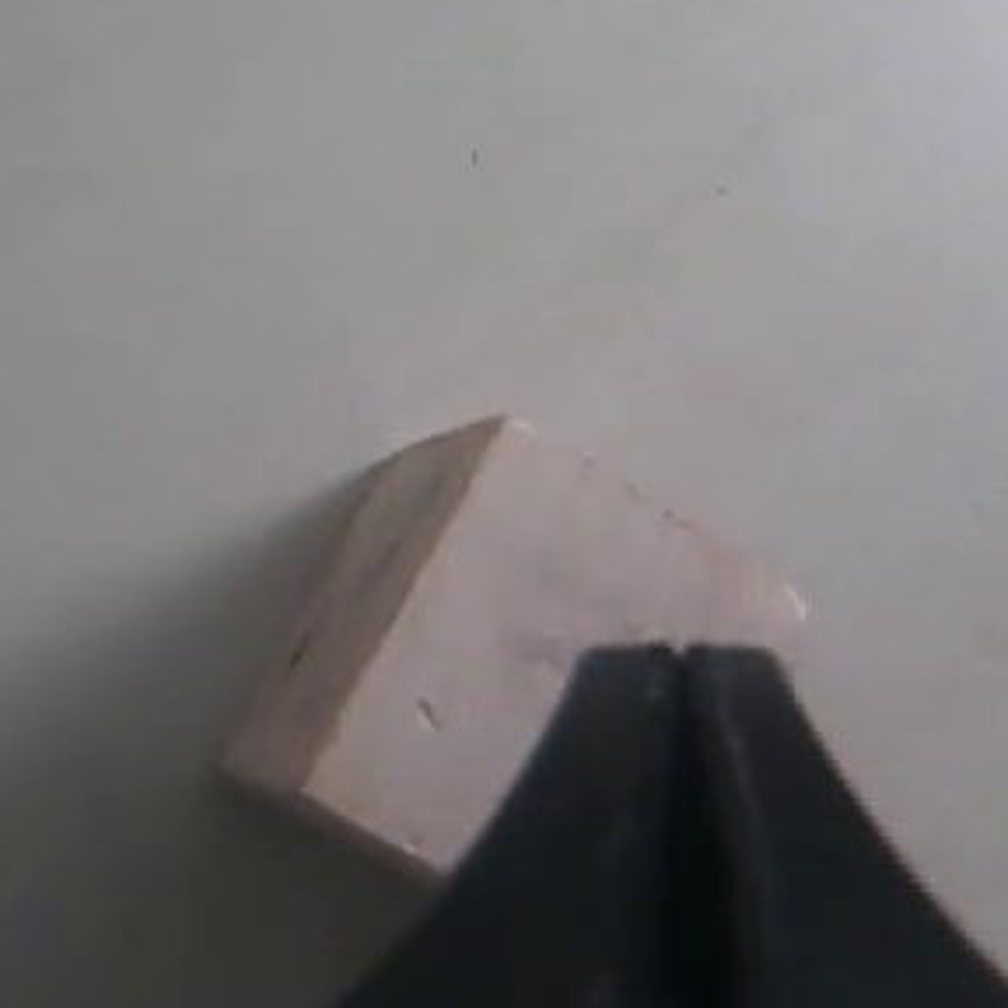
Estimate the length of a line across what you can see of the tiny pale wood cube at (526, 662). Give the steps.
Actual size ≈ 4.3 cm
Edge pixels: (417, 869), (625, 476)
Size in the image = √((625 − 417)² + (869 − 476)²) = 445 px
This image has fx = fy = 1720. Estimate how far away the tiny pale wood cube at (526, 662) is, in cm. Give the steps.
Distance from the camera = focal length × actual size / size in the image = 1720 × 4.3 / 445 = 16.6 cm
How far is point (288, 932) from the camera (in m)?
0.19
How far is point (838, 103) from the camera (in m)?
0.24
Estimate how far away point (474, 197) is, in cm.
21.6
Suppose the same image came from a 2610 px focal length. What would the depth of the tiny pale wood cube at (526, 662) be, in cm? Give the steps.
Distance from the camera = focal length × actual size / size in the image = 2610 × 4.3 / 445 = 25.2 cm
